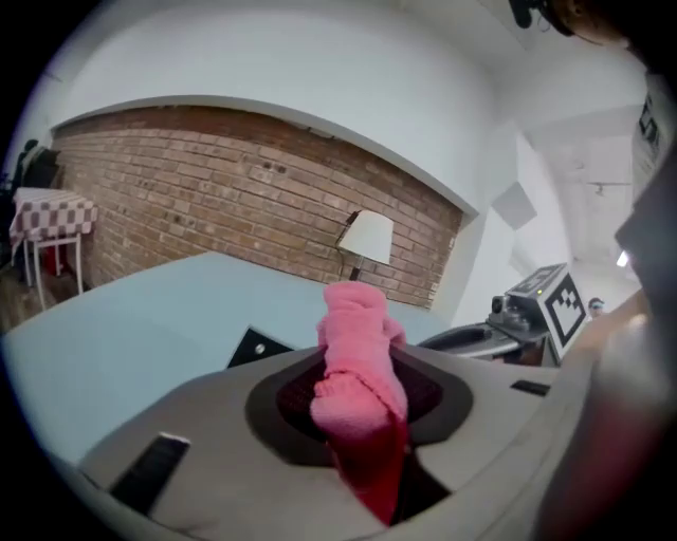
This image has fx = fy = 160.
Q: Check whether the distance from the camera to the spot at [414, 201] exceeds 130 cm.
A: nope
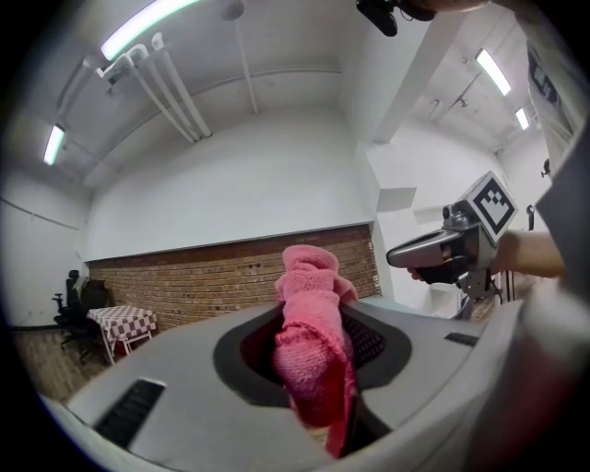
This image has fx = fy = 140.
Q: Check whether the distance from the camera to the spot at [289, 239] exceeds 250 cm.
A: nope
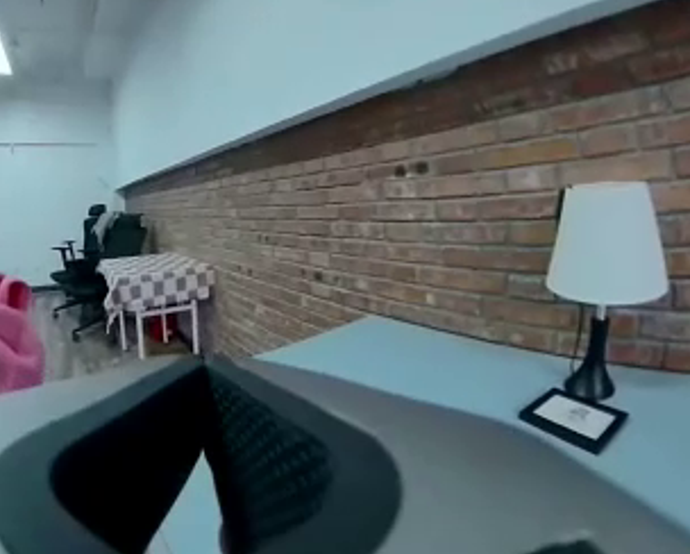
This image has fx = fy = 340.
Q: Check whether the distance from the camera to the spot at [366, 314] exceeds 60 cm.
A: yep
